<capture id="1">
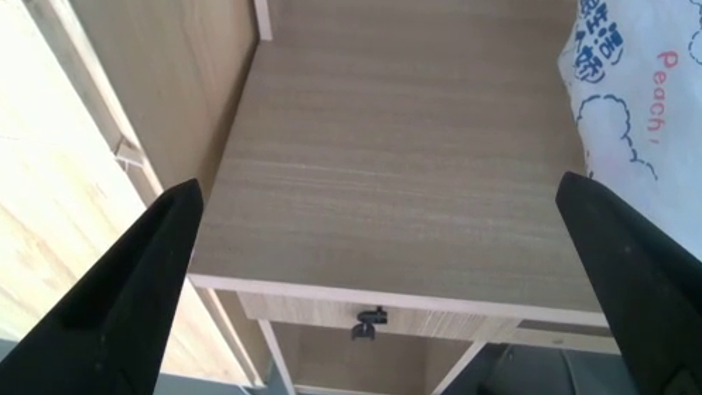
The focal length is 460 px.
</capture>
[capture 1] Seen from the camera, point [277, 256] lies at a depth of 16.5in.
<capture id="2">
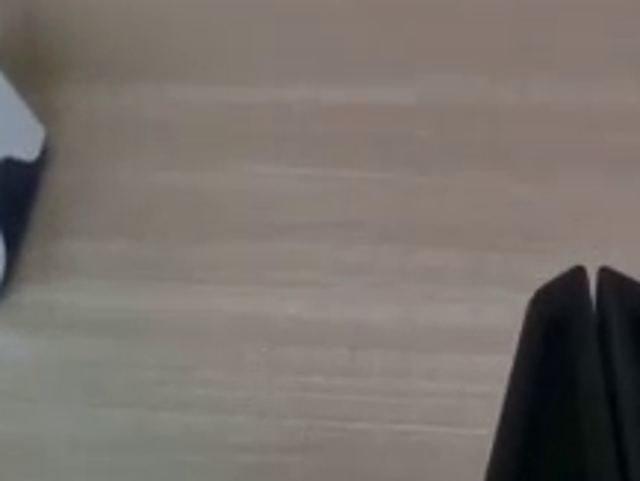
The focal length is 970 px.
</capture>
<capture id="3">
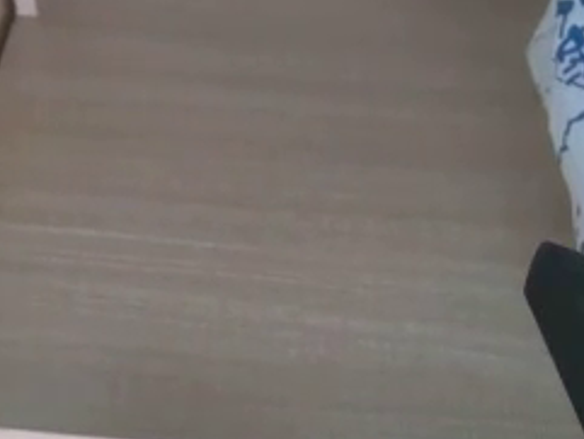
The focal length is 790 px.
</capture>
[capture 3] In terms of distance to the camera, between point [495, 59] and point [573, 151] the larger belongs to point [495, 59].
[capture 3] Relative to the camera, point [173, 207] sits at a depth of 19.4in.
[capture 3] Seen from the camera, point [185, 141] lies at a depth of 20.8in.
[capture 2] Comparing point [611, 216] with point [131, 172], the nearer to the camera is point [611, 216].
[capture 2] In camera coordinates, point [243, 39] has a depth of 23.0in.
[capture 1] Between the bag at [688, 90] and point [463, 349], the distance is 16.1in.
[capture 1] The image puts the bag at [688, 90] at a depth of 14.7in.
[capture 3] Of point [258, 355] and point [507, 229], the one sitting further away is point [507, 229].
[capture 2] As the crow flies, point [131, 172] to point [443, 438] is 9.0in.
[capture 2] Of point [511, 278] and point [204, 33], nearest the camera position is point [511, 278].
